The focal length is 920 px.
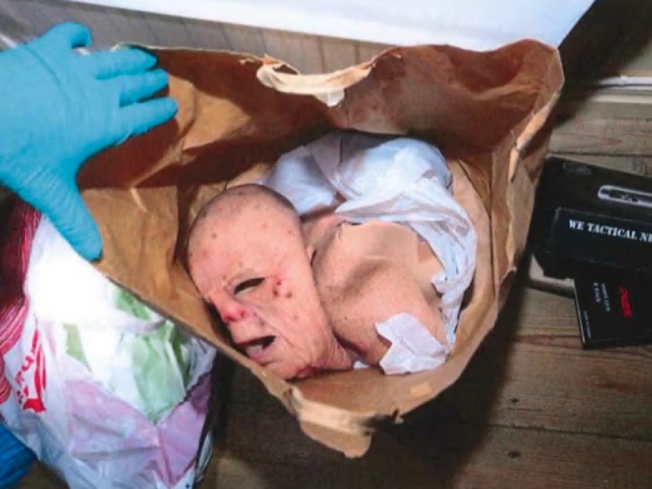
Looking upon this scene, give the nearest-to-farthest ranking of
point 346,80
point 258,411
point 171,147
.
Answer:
point 346,80, point 171,147, point 258,411

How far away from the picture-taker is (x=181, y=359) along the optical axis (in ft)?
3.36

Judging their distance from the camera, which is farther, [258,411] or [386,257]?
[258,411]

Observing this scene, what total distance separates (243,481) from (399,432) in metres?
0.21

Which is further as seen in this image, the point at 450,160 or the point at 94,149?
the point at 450,160

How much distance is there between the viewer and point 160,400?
1.01m

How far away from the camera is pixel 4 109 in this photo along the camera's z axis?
790mm

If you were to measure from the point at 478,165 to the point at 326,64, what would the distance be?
0.65ft

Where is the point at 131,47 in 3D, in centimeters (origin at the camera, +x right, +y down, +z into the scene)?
(-17, -17, 81)

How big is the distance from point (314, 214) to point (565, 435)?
423 mm

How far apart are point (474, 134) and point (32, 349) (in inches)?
20.6

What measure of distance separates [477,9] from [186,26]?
302mm

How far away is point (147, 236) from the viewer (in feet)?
2.99

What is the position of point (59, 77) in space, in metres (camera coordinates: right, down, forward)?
(-0.24, -0.15, 0.82)

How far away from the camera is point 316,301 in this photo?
3.06ft

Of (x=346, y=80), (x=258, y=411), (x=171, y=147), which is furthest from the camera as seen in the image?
(x=258, y=411)

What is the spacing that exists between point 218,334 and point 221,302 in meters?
0.05

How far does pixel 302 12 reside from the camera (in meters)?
0.86

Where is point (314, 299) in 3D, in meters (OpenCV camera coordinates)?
(-0.01, 0.06, 0.93)

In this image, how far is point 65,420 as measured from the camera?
1010 mm

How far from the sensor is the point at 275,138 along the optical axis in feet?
3.32

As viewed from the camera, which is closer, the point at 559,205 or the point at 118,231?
the point at 118,231

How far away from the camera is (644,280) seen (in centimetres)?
110
